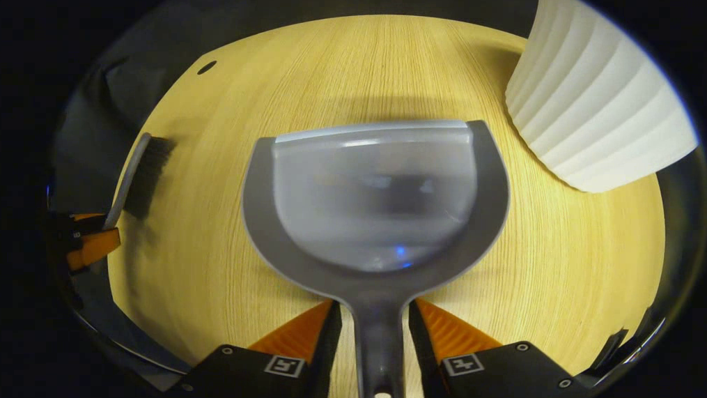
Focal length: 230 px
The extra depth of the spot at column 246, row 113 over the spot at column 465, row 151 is 5 inches.
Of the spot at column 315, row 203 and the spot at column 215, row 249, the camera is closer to the spot at column 315, row 203.
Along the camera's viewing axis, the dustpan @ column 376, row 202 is 7 inches out.
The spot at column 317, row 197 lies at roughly 7 inches from the camera.
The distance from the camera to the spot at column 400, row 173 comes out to 7 inches.
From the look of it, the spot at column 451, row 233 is 6 inches from the camera.
